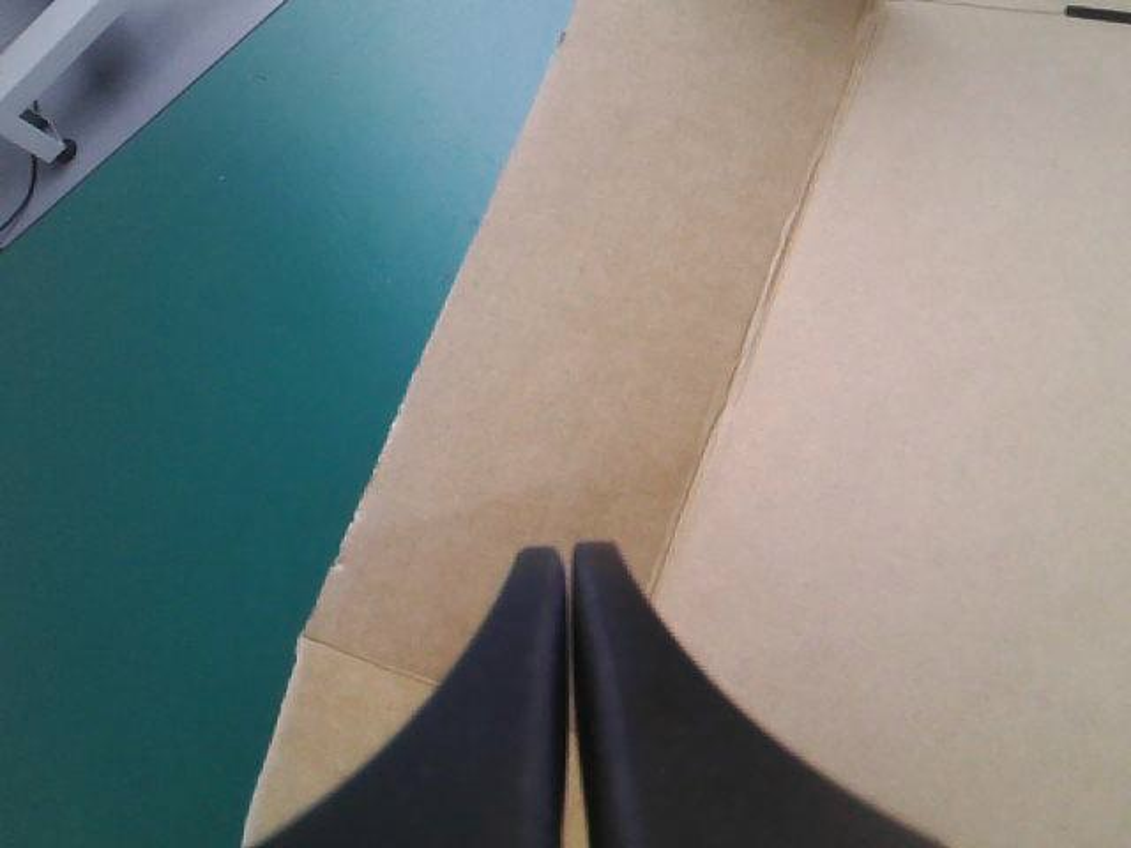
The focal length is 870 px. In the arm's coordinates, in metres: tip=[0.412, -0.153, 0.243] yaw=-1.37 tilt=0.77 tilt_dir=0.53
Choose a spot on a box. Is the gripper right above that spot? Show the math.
Box: pixel (919, 354)
Going straight down, the gripper lands at: (733, 660)
Error right in the picture ≈ 0.067 m
Error up in the picture ≈ 0.089 m
Picture right, in the arm's axes = (cos(yaw), sin(yaw)) = (cos(-1.37), sin(-1.37)) = (0.199, -0.980)
Picture up, in the arm's axes = (-sin(yaw), cos(yaw)) = (0.980, 0.199)
Move = error right × picture right + error up × picture up = 0.067 × (0.199, -0.980) + 0.089 × (0.980, 0.199) = (0.101, -0.048) m
New position = tip + move = (0.412, -0.153) + (0.101, -0.048) = (0.513, -0.201) m
Length of the move = √(0.101² + (-0.048)²) = 0.112 m
Lined up (within 0.02 m)? 0.112 ≥ 0.02, so no
